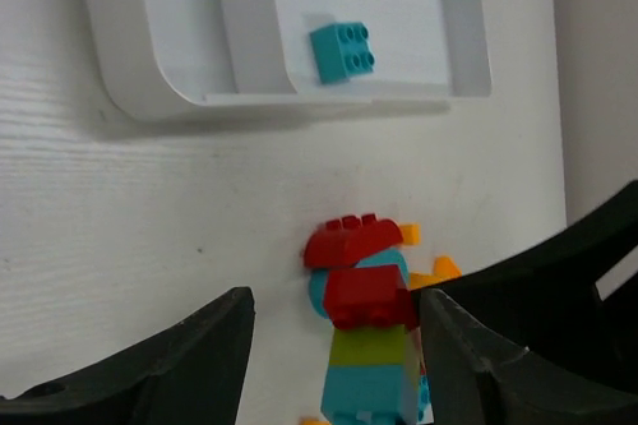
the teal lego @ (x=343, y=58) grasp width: 35 millimeters.
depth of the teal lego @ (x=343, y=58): 298 millimeters.
